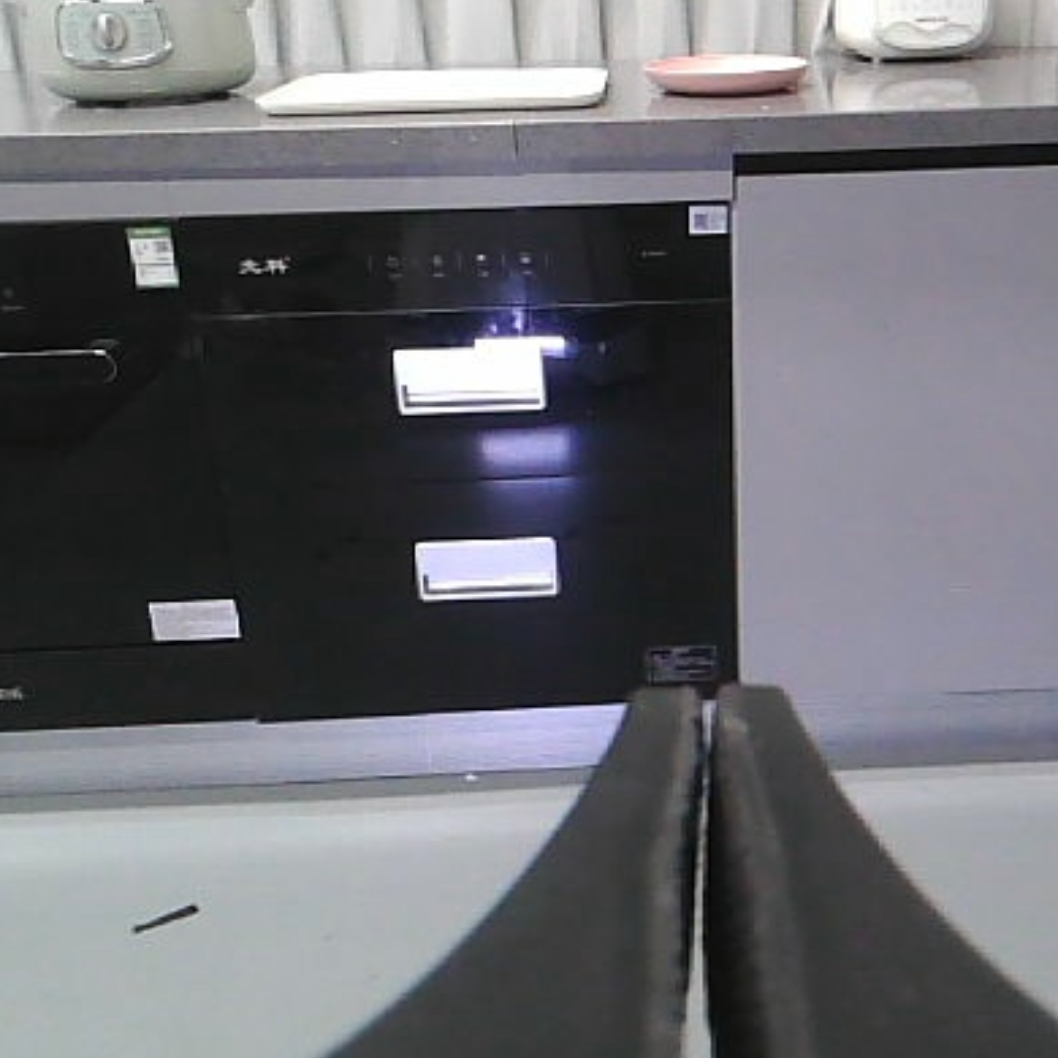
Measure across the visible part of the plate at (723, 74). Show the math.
Real span: about 17.8 cm
Edges: (647, 74), (801, 74)
Span in pixels = 801 - 647 = 154 px
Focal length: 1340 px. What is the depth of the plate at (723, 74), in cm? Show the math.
Depth = focal length * real span / span in pixels = 1340 * 17.8 / 154 = 154.9 cm
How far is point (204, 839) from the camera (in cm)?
161.2
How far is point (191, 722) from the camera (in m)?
1.624
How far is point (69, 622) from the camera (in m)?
1.562
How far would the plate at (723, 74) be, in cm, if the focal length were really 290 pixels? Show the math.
Depth = focal length * real span / span in pixels = 290 * 17.8 / 154 = 33.5 cm
